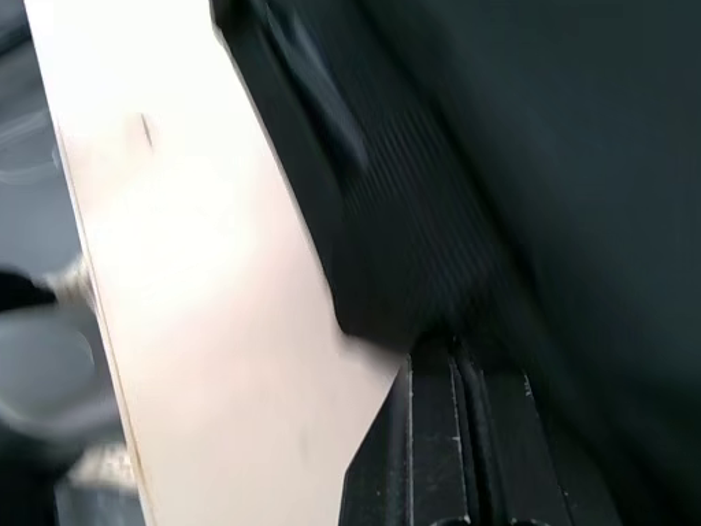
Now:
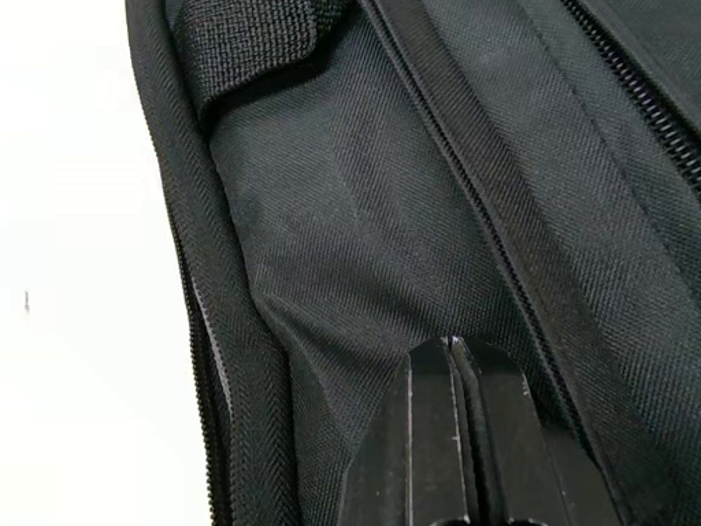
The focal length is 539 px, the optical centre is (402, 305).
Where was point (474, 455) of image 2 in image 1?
on the gripper
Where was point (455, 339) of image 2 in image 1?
on the gripper
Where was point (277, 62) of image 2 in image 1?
out of view
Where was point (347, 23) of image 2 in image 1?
out of view
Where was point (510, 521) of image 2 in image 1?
on the gripper
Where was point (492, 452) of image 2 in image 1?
on the gripper
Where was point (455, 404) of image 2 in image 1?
on the gripper
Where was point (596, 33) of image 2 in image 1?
out of view
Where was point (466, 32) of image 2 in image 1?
out of view
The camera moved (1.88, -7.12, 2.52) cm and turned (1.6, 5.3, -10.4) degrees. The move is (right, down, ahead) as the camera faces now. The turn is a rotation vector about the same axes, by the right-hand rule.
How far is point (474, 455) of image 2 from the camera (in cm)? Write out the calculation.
Same point in image 1: it moves with the camera, so can't triangulate
Depth by eye ≈ 6.8 cm
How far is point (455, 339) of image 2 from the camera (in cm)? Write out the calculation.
Same point in image 1: it moves with the camera, so can't triangulate
Depth by eye ≈ 8.9 cm
